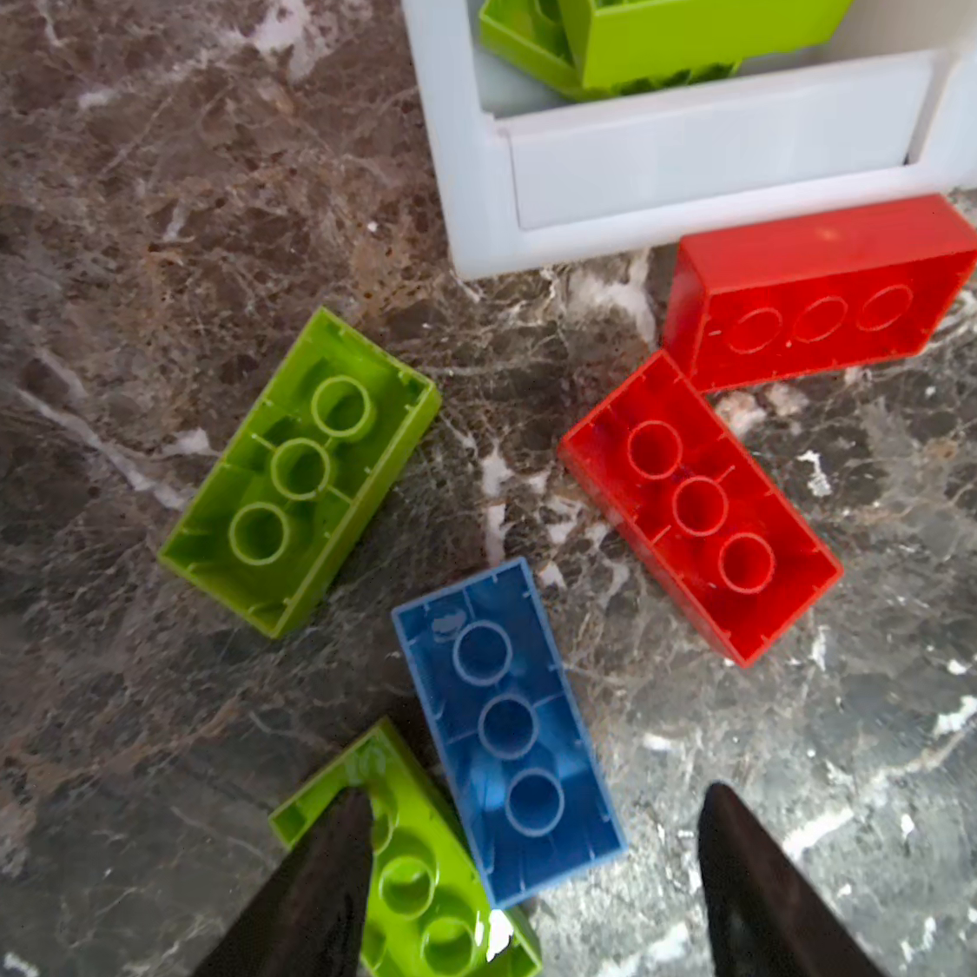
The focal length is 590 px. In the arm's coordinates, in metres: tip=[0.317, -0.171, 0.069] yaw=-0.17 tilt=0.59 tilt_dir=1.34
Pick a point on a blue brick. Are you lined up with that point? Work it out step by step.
Blue brick: pixel (505, 729)
Going straight down, the gripper lands at: (517, 750)
Gap right in the image ≈ -0.003 m
Gap up in the image ≈ 0.004 m
Image right, in the arm's axes = (cos(yaw), sin(yaw)) = (cos(-0.17), sin(-0.17)) = (0.986, -0.169)
Image up, in the arm's axes = (-sin(yaw), cos(yaw)) = (0.169, 0.986)
Move = gap right × image right + gap up × image up = -0.003 × (0.986, -0.169) + 0.004 × (0.169, 0.986) = (-0.002, 0.004) m
Target = tip + move = (0.317, -0.171) + (-0.002, 0.004) = (0.315, -0.167) m
Length of the move = √((-0.002)² + 0.004²) = 0.004 m
Lined up (within 0.02 m)? 0.004 < 0.02, so yes
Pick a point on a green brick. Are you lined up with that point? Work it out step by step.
Green brick: pixel (303, 471)
Going straight down, the gripper lands at: (517, 750)
Gap right in the image ≈ -0.051 m
Gap up in the image ≈ 0.058 m
Image right, in the arm's axes = (cos(yaw), sin(yaw)) = (cos(-0.17), sin(-0.17)) = (0.986, -0.169)
Image up, in the arm's axes = (-sin(yaw), cos(yaw)) = (0.169, 0.986)
Move = gap right × image right + gap up × image up = -0.051 × (0.986, -0.169) + 0.058 × (0.169, 0.986) = (-0.040, 0.066) m
Target = tip + move = (0.317, -0.171) + (-0.040, 0.066) = (0.277, -0.105) m
Length of the move = √((-0.040)² + 0.066²) = 0.077 m
Lined up (within 0.02 m)? 0.077 ≥ 0.02, so no
